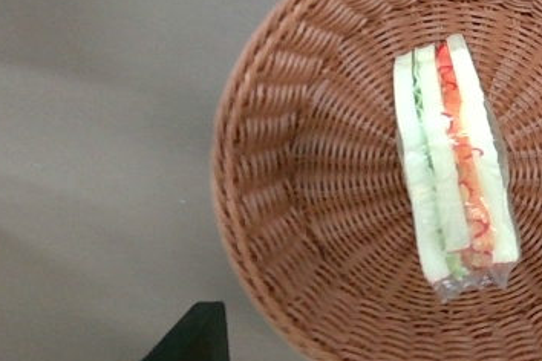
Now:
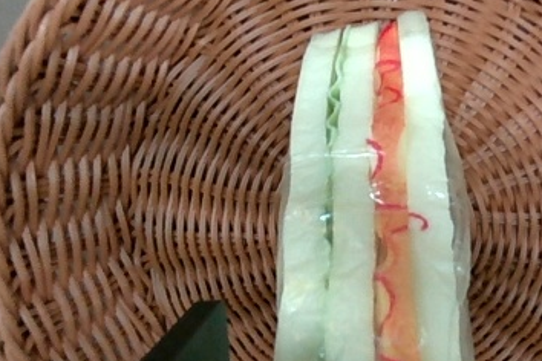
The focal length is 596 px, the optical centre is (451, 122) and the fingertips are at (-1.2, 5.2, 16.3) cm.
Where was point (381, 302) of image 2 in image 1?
[465, 193]
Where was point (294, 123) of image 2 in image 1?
[396, 110]
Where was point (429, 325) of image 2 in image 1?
[491, 200]
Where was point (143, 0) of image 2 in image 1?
[294, 51]
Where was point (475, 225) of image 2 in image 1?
[510, 160]
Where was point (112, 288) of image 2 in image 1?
[291, 230]
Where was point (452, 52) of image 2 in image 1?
[481, 55]
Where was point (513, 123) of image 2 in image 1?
[525, 93]
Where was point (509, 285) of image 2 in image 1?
[536, 196]
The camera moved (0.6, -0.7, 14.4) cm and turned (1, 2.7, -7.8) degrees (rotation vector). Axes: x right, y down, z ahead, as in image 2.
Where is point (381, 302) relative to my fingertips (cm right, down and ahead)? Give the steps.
Same point in image 1: (465, 193)
Lens distortion: small
Without the rotation = (465, 193) rotated by (-1, -2.7, 7.8) degrees = (426, 203)
Disparity in y = 203 - 302 = -99 px
Pixels from centre = 203 - 122 = 81 px
Depth = (focal length * move down - pixels from centre * move ahead) / disparity = (596 * (-0.7) - 81 * 14.4) / (-99) = (-417.2 - 1166.4) / (-99) = -1583.6 / (-99) = 16.0 cm
Right of the camera = (x - centre x) * depth / focal length = (381 - 451) * 16.0 / 596 = -1.9 cm
Down from the camera = (y - centre y) * depth / focal length = (302 - 122) * 16.0 / 596 = 4.8 cm
Offset = (right, down, depth) - fingertips = (-1.9, 4.8, 16.0) - (-1.2, 5.2, 16.3) = (-0.7, -0.4, -0.3) cm
If I closed now, would that point be between the fingertips? yes
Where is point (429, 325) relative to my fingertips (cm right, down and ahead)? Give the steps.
Same point in image 1: (491, 200)
Lens distortion: small
Without the rotation = (491, 200) rotated by (-1, -2.7, 7.8) degrees = (451, 213)
Disparity in y = 213 - 325 = -112 px
Pixels from centre = 213 - 122 = 91 px
Depth = (focal length * move down - pixels from centre * move ahead) / disparity = (596 * (-0.7) - 91 * 14.4) / (-112) = (-417.2 - 1310.4) / (-112) = -1727.6 / (-112) = 15.4 cm
Right of the camera = (x - centre x) * depth / focal length = (429 - 451) * 15.4 / 596 = -0.6 cm
Down from the camera = (y - centre y) * depth / focal length = (325 - 122) * 15.4 / 596 = 5.2 cm
Offset = (right, down, depth) - fingertips = (-0.6, 5.2, 15.4) - (-1.2, 5.2, 16.3) = (0.6, 0.0, -0.9) cm
If I closed now, would that point be between the fingertips? yes
